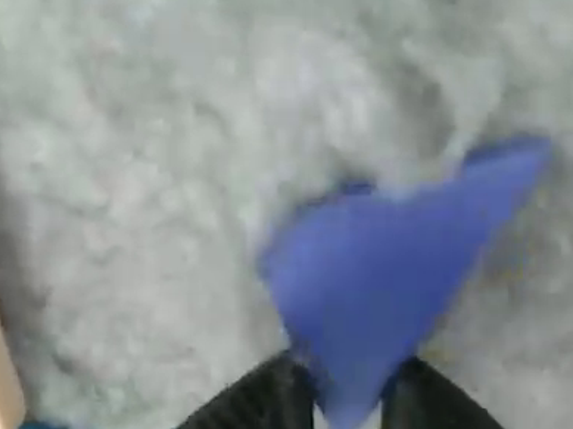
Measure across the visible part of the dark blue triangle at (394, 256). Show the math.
True size ≈ 2.7 cm
Edges: (317, 199), (451, 298)
Apparent size = √((451 − 317)² + (298 − 199)²) = 167 px
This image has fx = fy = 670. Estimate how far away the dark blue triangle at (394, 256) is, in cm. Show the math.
Depth = focal length × true size ÷ apparent size = 670 × 2.7 ÷ 167 = 10.8 cm
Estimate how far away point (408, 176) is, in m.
0.104
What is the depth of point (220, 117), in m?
0.102
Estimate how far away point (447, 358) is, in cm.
12.1
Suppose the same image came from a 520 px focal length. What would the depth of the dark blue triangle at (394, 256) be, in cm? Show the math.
Depth = focal length × true size ÷ apparent size = 520 × 2.7 ÷ 167 = 8.4 cm
